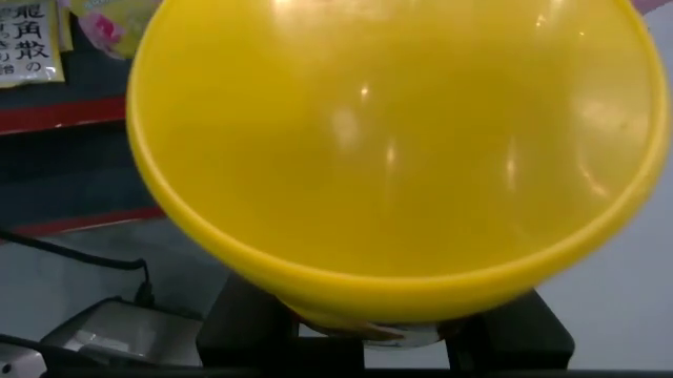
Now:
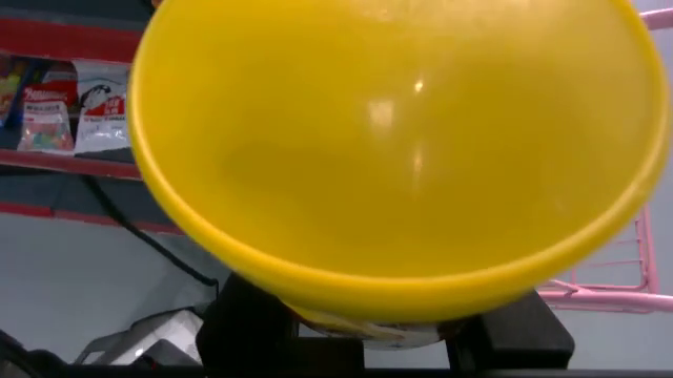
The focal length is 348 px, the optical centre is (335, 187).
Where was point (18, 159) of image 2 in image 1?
out of view
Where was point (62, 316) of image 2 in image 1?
out of view
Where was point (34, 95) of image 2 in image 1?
out of view
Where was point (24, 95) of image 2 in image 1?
out of view
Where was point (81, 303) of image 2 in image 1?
out of view
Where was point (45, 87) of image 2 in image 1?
out of view
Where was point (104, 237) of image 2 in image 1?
out of view
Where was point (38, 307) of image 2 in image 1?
out of view
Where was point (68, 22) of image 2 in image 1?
out of view
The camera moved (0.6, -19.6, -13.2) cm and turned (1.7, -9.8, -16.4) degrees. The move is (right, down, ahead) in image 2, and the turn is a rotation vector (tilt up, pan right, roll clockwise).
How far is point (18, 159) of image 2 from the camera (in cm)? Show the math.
Match in image 1: out of view, so can't triangulate
Estimated depth ~ 78.8 cm
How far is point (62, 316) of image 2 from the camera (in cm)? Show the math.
Match in image 1: out of view, so can't triangulate
Estimated depth ~ 112.0 cm
